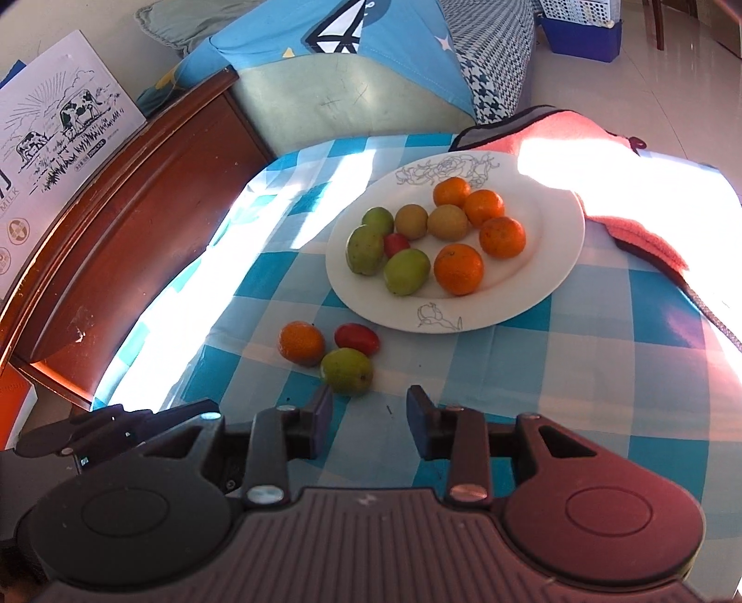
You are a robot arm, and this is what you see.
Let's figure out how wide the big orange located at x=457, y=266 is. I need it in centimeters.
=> The big orange located at x=457, y=266: about 3.2 centimeters.
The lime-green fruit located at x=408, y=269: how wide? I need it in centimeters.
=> 3.4 centimeters or so.
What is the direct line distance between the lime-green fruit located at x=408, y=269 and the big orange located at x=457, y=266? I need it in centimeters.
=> 3.4 centimeters or so.
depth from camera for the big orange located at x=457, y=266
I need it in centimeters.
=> 20.5 centimeters or so.
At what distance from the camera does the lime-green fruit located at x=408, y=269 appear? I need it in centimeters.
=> About 22.3 centimeters.
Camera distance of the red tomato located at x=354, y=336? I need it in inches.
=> Roughly 8.7 inches.
